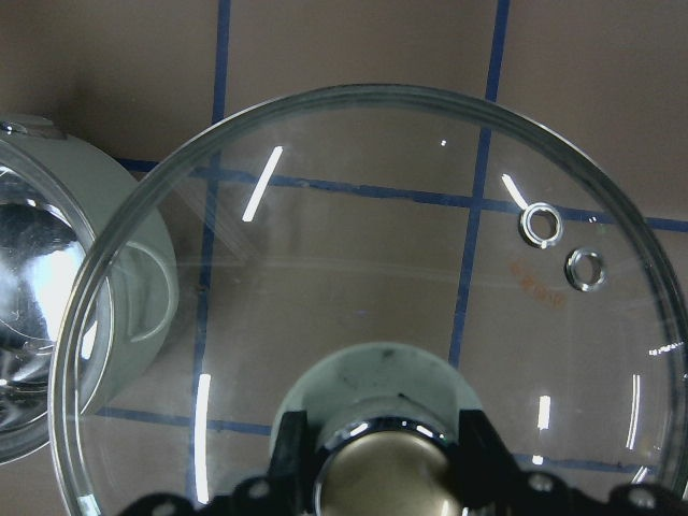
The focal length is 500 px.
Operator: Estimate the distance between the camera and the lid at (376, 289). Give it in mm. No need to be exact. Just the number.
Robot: 450
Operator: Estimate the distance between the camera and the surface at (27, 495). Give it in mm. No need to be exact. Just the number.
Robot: 489
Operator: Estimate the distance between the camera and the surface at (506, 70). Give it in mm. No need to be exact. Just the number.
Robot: 423
